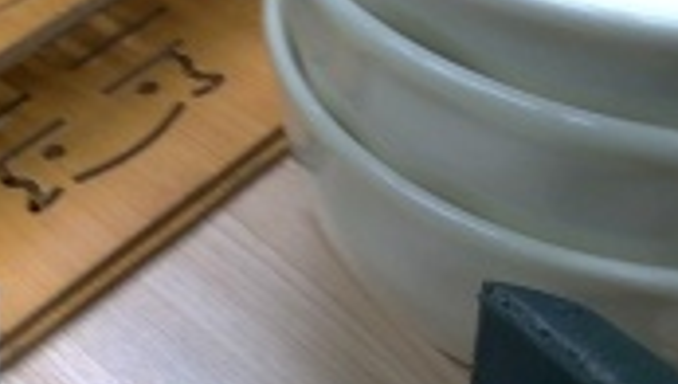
I want to know how far the spot at (503, 158) is from the camera. -> 109 mm
In this image, is the spot at (527, 88) over 50 mm away from the camera? True or false? -> true
Depth to the spot at (672, 170), please. -> 101 mm
When you look at this picture and think about how far things are from the camera, which would you say is nearer, the spot at (425, 240) or the spot at (507, 307)? -> the spot at (507, 307)
the depth at the spot at (550, 256)? -> 114 mm
Estimate depth: the spot at (425, 52). -> 105 mm
